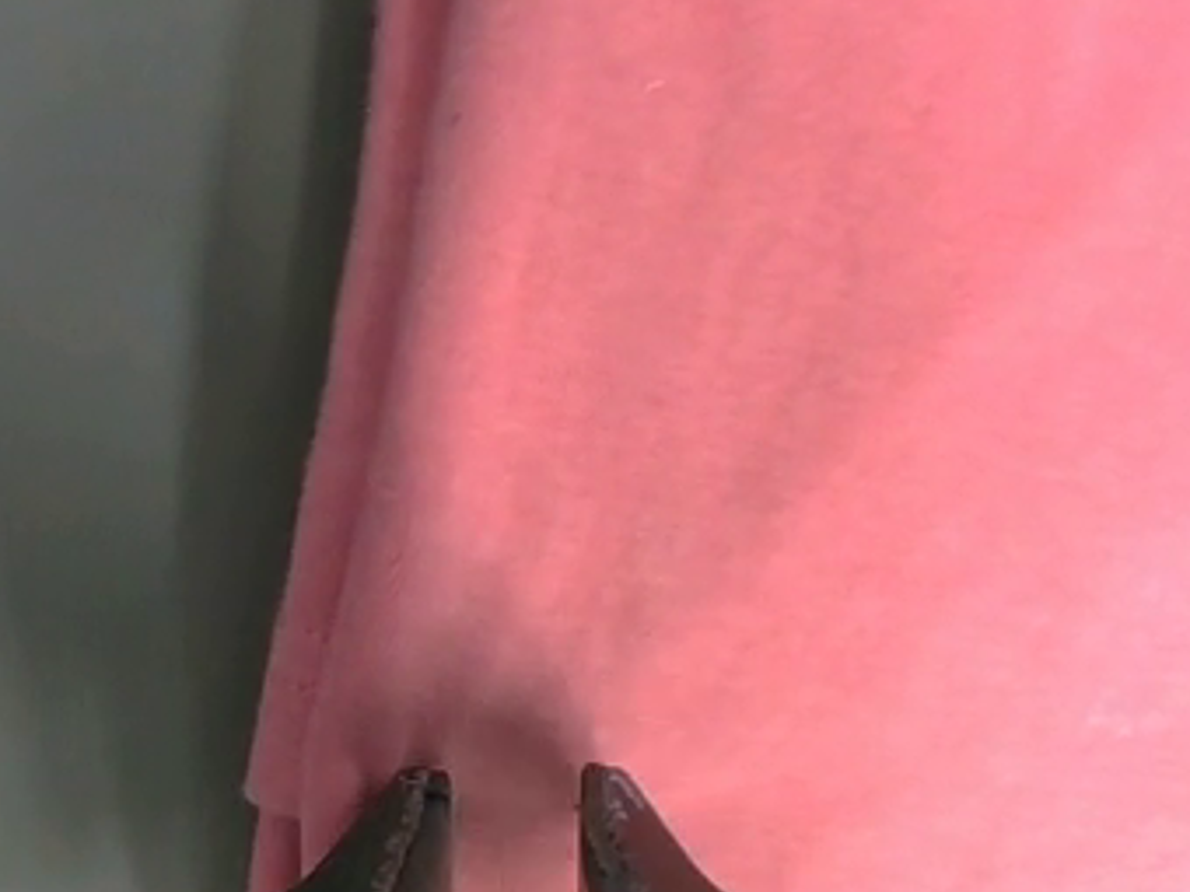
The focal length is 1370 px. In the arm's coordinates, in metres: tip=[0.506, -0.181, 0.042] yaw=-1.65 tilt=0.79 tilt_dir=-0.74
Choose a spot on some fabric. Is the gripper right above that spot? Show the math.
Fabric: pixel (967, 362)
Where the gripper would land: (483, 783)
Gap right in the picture: about 0.067 m
Gap up in the picture: about 0.043 m
Picture right, in the arm's axes = (cos(yaw), sin(yaw)) = (cos(-1.65), sin(-1.65)) = (-0.079, -0.997)
Picture up, in the arm's axes = (-sin(yaw), cos(yaw)) = (0.997, -0.079)
Move = gap right * picture right + gap up * picture up = 0.067 * (-0.079, -0.997) + 0.043 * (0.997, -0.079) = (0.038, -0.070) m
New position = tip + move = (0.506, -0.181) + (0.038, -0.070) = (0.544, -0.251) m
Length of the move = sqrt(0.038^2 + (-0.070)^2) = 0.080 m
Lined up (within 0.02 m)? 0.080 >= 0.02, so no
